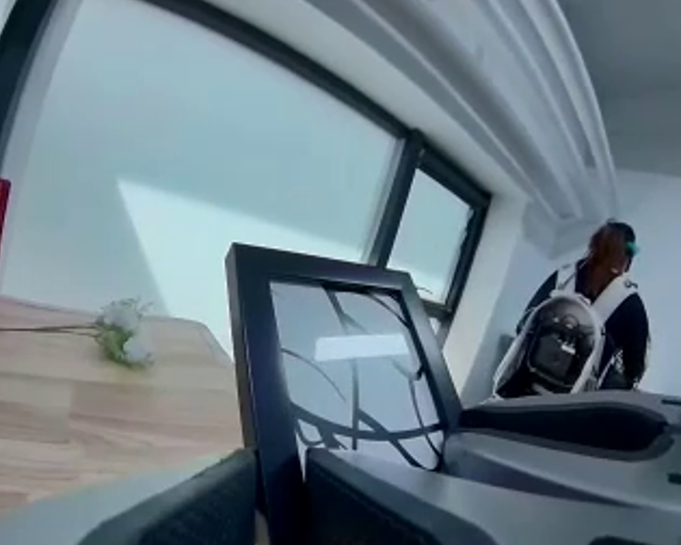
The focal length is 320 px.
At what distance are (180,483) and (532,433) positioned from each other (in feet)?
0.485

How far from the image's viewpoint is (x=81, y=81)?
30.41 inches

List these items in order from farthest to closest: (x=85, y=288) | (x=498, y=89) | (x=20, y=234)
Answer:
(x=498, y=89)
(x=85, y=288)
(x=20, y=234)

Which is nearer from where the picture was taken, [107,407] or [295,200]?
[107,407]

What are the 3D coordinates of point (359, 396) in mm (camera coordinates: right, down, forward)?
(9, 51, 129)

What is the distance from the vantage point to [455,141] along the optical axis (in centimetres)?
163.6

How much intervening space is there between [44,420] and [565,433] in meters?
0.486

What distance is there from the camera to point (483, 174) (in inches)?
76.35

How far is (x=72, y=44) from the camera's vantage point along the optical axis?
2.362ft

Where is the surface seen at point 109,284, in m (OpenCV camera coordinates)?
(-0.821, 0.035, 0.979)

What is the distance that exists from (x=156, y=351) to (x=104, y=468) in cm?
34.3

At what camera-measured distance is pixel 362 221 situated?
1664 mm

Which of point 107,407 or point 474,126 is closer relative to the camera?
point 107,407

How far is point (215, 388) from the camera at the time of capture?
52.7 centimetres

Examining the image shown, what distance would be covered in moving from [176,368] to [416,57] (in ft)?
4.550

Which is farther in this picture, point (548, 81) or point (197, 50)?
point (548, 81)

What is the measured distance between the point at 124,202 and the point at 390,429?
1.168 meters

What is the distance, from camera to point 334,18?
37.00 inches

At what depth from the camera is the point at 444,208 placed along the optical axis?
2.040 meters

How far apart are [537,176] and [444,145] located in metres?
0.892

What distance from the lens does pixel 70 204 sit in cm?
84.2

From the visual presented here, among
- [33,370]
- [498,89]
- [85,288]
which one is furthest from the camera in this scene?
[498,89]

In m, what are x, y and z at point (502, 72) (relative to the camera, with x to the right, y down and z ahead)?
(0.727, -0.859, 1.276)
